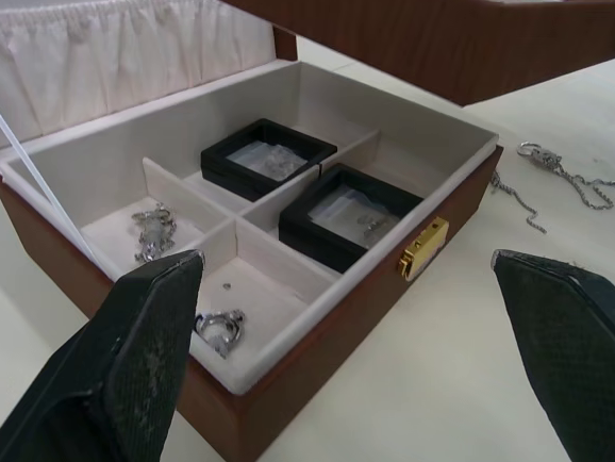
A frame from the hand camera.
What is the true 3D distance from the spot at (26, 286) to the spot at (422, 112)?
around 25.5cm
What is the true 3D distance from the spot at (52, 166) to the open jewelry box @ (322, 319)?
around 15.8cm
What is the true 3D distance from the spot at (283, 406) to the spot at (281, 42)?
around 27.2cm
